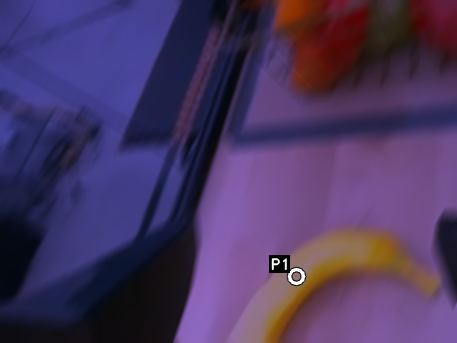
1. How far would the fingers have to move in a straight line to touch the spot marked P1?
199 mm
